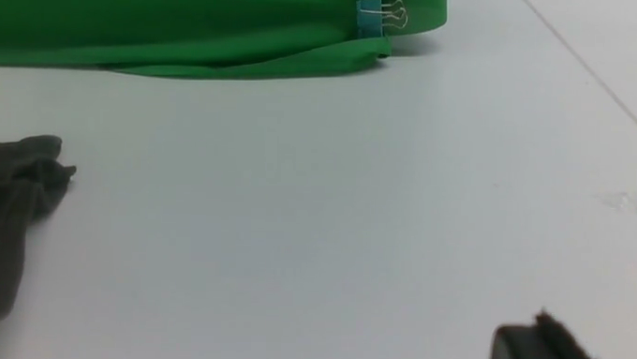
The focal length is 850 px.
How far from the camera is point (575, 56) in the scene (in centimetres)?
72.9

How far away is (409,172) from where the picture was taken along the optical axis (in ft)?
1.794

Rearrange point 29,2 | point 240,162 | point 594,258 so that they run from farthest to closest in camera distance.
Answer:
point 29,2 → point 240,162 → point 594,258

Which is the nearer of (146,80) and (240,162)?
(240,162)

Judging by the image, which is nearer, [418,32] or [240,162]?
[240,162]

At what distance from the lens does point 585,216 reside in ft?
1.667

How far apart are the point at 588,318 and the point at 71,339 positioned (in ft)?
0.818

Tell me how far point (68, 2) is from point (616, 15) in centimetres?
51.2

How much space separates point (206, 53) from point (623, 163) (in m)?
0.318

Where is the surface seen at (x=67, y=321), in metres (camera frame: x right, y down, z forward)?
(-0.121, 0.068, 0.406)

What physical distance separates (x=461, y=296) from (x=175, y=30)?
0.343 metres

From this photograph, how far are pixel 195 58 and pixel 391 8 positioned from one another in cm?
16.1

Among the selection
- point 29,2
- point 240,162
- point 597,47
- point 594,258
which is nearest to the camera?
point 594,258

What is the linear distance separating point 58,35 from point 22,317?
317mm

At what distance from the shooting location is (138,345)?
39.4 cm

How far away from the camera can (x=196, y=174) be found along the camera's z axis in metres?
0.532

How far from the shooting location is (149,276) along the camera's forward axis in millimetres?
440

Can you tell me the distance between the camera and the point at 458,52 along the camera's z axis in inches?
28.69

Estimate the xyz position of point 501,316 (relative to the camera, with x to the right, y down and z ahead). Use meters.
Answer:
(0.090, 0.067, 0.423)

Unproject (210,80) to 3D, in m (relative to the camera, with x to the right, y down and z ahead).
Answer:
(-0.085, -0.078, 0.663)

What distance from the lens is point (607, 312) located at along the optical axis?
1.410 feet

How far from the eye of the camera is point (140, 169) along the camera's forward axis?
1.761ft

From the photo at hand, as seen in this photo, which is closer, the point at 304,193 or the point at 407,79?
the point at 304,193
